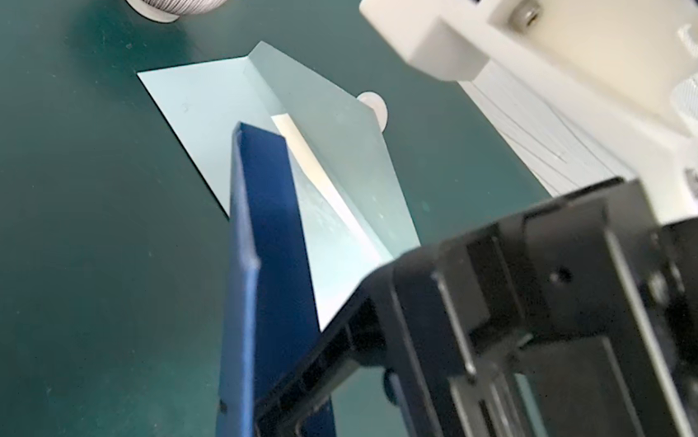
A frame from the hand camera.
Operator: Find the real distance, not the image one, between the spot at pixel 177,357 and the spot at pixel 173,59. Answer in cm.
Robot: ~21.8 centimeters
Operator: Estimate the camera's range to the spot at pixel 102,404. Answer in cm.
Robot: ~23.7 centimeters
Operator: Is the spot at pixel 53,301 less than 10 centimeters away from where the picture was taken? Return a boolean.
Robot: False
Operator: Which is further into the scene, the spot at pixel 177,357 or the spot at pixel 173,59?
Robot: The spot at pixel 173,59
Operator: Which is nearer to the camera, would you say: the spot at pixel 597,364 or the spot at pixel 16,187?
Robot: The spot at pixel 597,364
Operator: Range to the spot at pixel 55,233, in cm?
Robot: ~26.4 centimeters
